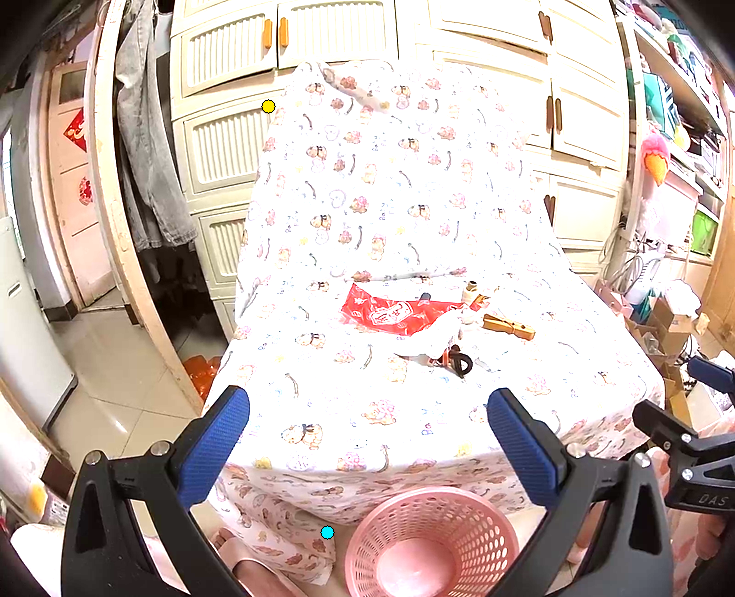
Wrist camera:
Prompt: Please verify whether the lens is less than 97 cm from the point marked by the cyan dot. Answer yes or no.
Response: Yes.

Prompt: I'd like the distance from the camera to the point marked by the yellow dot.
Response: ~44.6 cm.

